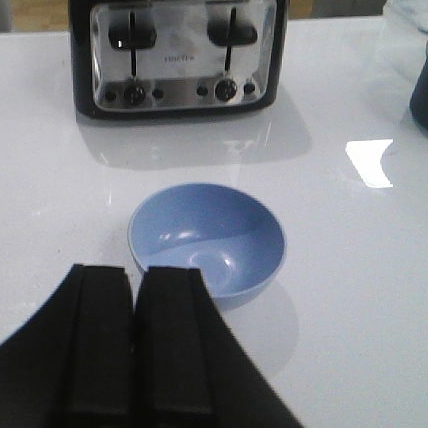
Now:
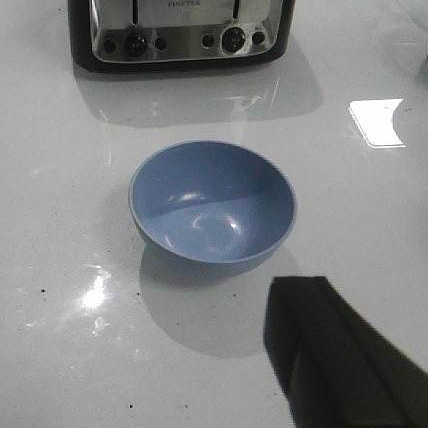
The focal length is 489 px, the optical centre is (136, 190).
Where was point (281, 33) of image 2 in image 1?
[270, 84]
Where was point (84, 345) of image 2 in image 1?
hidden
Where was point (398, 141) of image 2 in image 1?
[386, 181]
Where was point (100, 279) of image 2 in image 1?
hidden
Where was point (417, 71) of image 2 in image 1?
[401, 117]
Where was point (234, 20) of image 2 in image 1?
[226, 73]
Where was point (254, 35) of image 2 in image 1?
[245, 86]
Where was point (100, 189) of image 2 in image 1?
[101, 229]
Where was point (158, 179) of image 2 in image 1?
[156, 218]
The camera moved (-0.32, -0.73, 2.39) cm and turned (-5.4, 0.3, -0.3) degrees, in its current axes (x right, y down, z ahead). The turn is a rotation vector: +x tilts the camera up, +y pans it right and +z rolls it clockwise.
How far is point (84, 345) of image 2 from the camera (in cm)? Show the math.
Match in image 1: hidden, so can't triangulate
Depth by eye ~ 37.0 cm
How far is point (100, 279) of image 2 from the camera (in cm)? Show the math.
Match in image 1: hidden, so can't triangulate
Depth by eye ~ 41.0 cm
